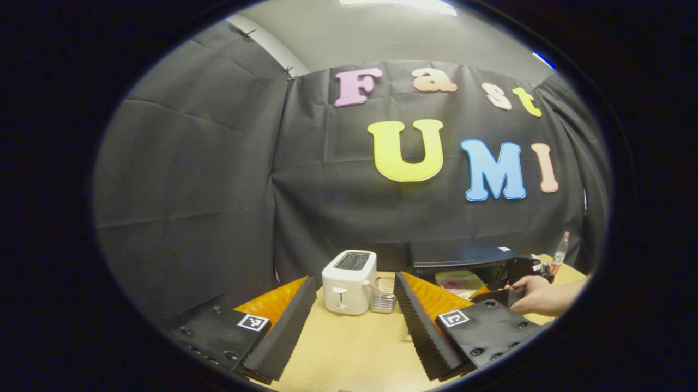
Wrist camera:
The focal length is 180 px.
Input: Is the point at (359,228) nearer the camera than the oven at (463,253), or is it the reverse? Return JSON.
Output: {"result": "oven at (463,253)"}
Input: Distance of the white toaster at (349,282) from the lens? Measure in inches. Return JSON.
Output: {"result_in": 15.7}
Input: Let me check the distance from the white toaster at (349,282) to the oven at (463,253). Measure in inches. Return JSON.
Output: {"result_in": 13.5}
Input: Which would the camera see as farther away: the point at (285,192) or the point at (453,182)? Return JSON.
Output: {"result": "point at (285,192)"}
